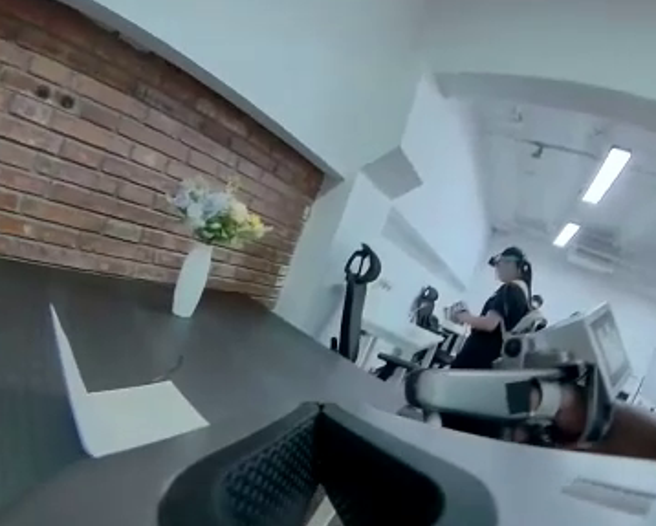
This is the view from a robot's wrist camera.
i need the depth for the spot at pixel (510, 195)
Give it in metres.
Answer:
3.741
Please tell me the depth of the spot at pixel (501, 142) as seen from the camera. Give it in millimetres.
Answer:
2762
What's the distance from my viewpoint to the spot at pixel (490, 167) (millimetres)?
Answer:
3354
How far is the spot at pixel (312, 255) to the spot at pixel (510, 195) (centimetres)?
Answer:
385.5
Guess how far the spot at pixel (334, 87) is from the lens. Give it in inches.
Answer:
40.1
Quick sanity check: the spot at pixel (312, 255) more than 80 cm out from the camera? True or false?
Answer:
True.
